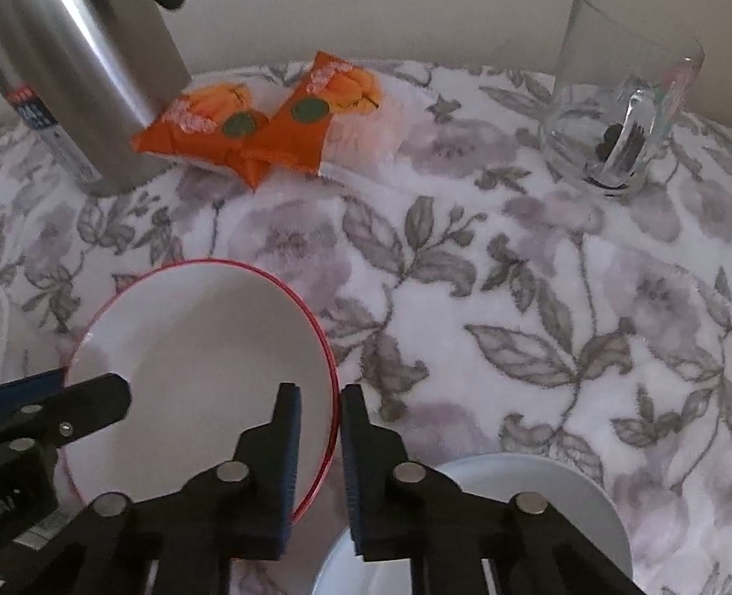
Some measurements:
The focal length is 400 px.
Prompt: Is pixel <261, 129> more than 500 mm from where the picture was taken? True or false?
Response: False

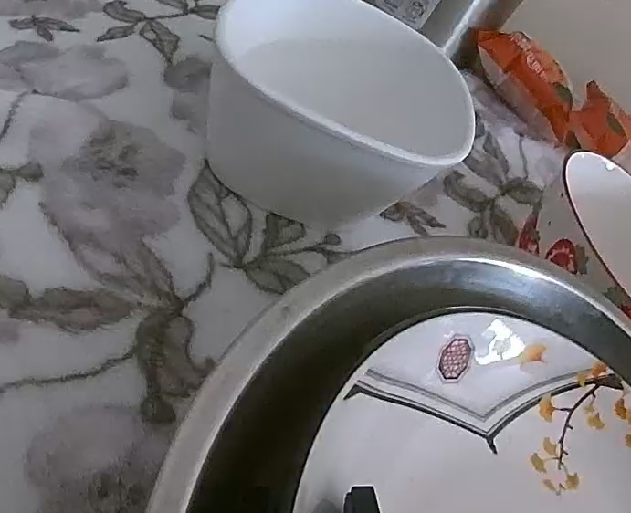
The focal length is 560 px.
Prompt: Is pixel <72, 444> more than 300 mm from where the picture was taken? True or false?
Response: False

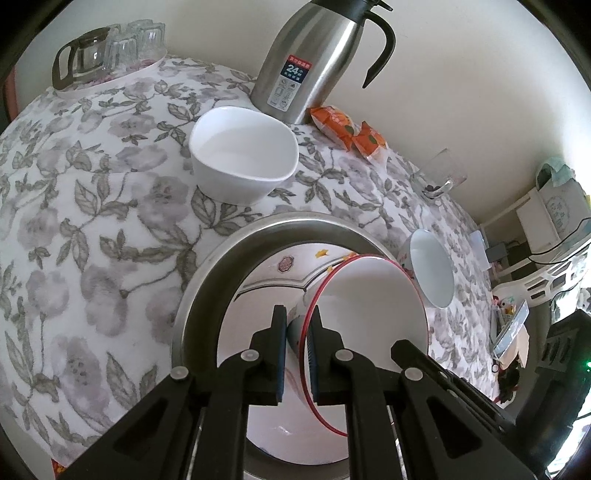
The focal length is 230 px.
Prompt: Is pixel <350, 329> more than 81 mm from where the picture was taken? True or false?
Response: True

